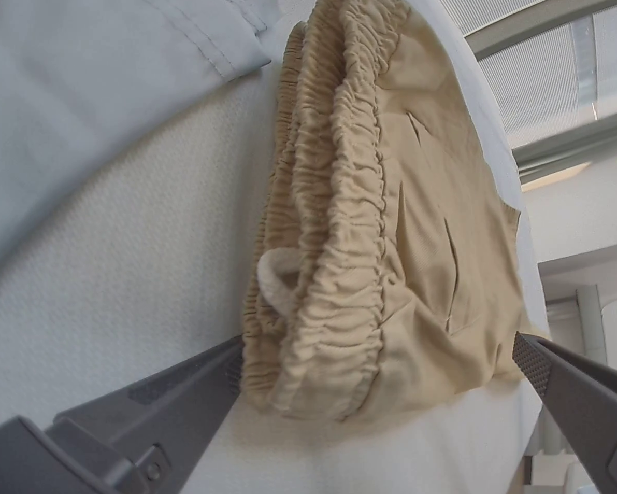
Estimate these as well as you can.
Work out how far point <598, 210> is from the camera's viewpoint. I'd estimate 111.9 centimeters.
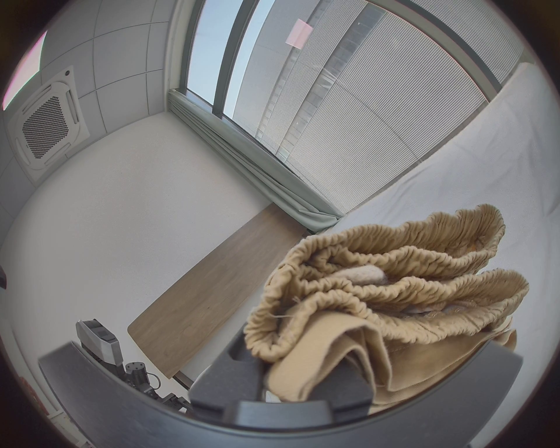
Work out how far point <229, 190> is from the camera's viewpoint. I'd estimate 127.3 centimeters.
